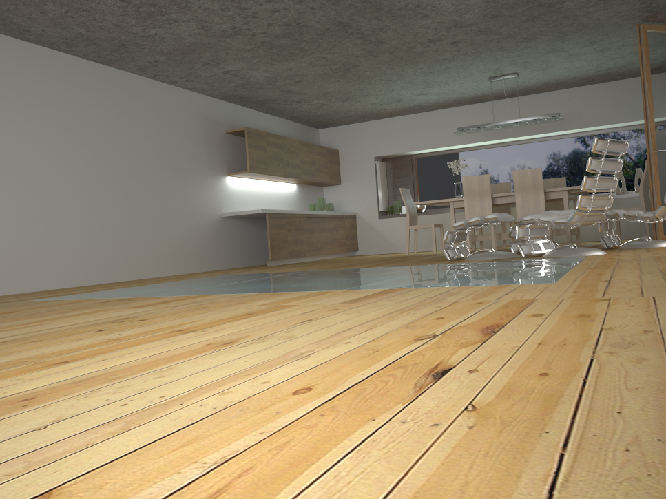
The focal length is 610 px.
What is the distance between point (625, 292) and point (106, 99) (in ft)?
20.0

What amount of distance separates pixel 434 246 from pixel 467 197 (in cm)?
107

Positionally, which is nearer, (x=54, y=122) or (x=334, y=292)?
(x=334, y=292)

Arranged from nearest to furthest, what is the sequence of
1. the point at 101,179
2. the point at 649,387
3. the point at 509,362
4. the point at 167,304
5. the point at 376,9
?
the point at 649,387 → the point at 509,362 → the point at 167,304 → the point at 376,9 → the point at 101,179

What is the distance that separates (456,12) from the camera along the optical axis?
598cm

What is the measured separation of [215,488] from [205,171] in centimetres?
797

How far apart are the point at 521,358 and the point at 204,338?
98 centimetres

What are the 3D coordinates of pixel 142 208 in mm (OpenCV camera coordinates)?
(-2261, -492, 7249)

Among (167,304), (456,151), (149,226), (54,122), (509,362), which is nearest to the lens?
(509,362)

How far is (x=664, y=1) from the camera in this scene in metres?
6.08

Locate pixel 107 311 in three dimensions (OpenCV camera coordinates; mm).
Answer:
(-1134, 312, 3082)

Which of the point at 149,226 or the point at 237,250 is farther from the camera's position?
the point at 237,250

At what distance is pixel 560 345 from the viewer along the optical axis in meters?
1.36

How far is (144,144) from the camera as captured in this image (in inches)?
288

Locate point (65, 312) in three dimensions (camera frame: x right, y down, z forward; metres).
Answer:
(-1.41, 0.33, 3.23)

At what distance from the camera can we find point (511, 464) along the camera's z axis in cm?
69

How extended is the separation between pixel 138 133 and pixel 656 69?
5.95 meters

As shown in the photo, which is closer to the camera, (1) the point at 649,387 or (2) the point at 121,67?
(1) the point at 649,387

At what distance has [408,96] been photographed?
9.42 metres

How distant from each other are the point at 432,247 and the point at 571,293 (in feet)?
27.5

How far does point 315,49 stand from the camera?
6.79 m

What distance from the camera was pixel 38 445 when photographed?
89 centimetres

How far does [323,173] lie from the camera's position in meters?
10.8
